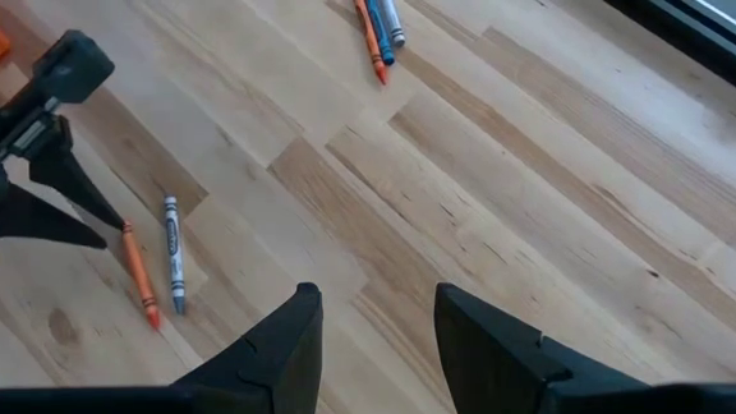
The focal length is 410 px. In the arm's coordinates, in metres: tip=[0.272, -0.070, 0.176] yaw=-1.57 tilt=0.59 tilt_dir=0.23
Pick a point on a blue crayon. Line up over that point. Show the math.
Blue crayon: pixel (383, 50)
Spot straight below the gripper: (401, 313)
Gap right in the picture ≈ -0.009 m
Gap up in the picture ≈ 0.202 m
Picture right, in the arm's axes = (cos(yaw), sin(yaw)) = (cos(-1.57), sin(-1.57)) = (0.001, -1.000)
Picture up, in the arm's axes = (-sin(yaw), cos(yaw)) = (1.000, 0.001)
Move = gap right * picture right + gap up * picture up = -0.009 * (0.001, -1.000) + 0.202 * (1.000, 0.001) = (0.202, 0.009) m
Target = tip + move = (0.272, -0.070) + (0.202, 0.009) = (0.474, -0.061) m
Length of the move = sqrt(0.202^2 + 0.009^2) = 0.202 m
Lined up before the move (within 0.02 m)? 0.202 >= 0.02, so no
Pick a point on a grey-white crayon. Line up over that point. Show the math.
Grey-white crayon: pixel (171, 203)
Spot straight below the gripper: (401, 313)
Gap right in the picture ≈ -0.174 m
Gap up in the picture ≈ 0.083 m
Picture right, in the arm's axes = (cos(yaw), sin(yaw)) = (cos(-1.57), sin(-1.57)) = (0.001, -1.000)
Picture up, in the arm's axes = (-sin(yaw), cos(yaw)) = (1.000, 0.001)
Move = gap right * picture right + gap up * picture up = -0.174 * (0.001, -1.000) + 0.083 * (1.000, 0.001) = (0.083, 0.174) m
Target = tip + move = (0.272, -0.070) + (0.083, 0.174) = (0.355, 0.104) m
Length of the move = sqrt(0.083^2 + 0.174^2) = 0.193 m
Lined up before the move (within 0.02 m)? 0.193 >= 0.02, so no
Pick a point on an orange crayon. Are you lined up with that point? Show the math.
Orange crayon: pixel (130, 247)
Spot straight below the gripper: (401, 313)
Gap right in the picture ≈ -0.206 m
Gap up in the picture ≈ 0.049 m
Picture right, in the arm's axes = (cos(yaw), sin(yaw)) = (cos(-1.57), sin(-1.57)) = (0.001, -1.000)
Picture up, in the arm's axes = (-sin(yaw), cos(yaw)) = (1.000, 0.001)
Move = gap right * picture right + gap up * picture up = -0.206 * (0.001, -1.000) + 0.049 * (1.000, 0.001) = (0.049, 0.206) m
Target = tip + move = (0.272, -0.070) + (0.049, 0.206) = (0.321, 0.136) m
Length of the move = sqrt(0.049^2 + 0.206^2) = 0.212 m
Lined up (within 0.02 m)? 0.212 >= 0.02, so no
